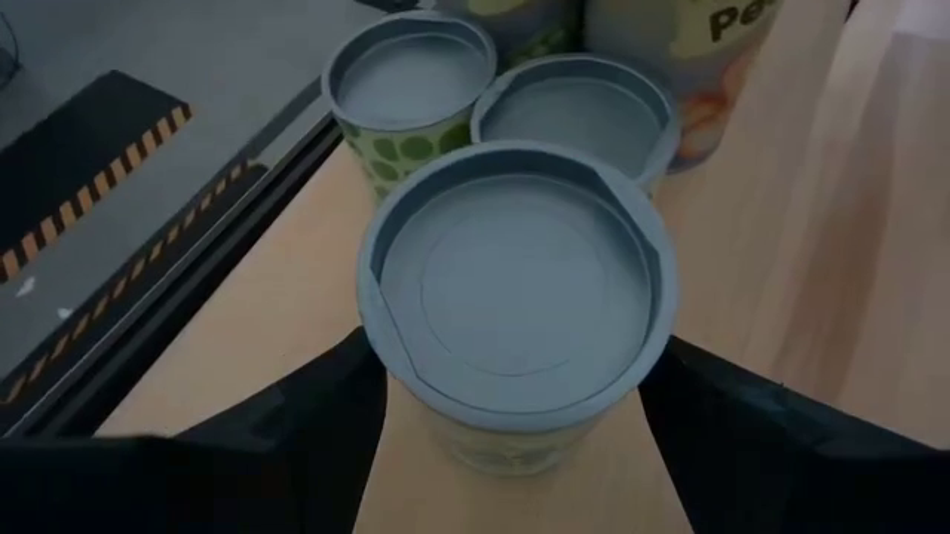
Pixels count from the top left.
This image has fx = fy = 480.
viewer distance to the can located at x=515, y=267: 9.5 cm
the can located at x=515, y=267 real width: 5.9 cm
